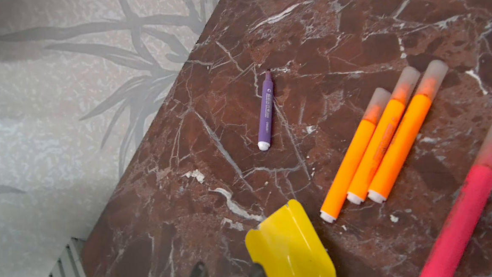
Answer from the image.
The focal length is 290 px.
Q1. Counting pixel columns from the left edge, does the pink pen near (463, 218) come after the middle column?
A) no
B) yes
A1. B

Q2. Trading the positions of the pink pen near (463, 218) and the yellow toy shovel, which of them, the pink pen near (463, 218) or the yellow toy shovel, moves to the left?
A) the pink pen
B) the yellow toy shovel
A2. A

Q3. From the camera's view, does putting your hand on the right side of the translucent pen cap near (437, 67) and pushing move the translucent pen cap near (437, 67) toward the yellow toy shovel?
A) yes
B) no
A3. A

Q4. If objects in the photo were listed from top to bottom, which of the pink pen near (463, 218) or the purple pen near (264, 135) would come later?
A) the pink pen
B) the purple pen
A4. A

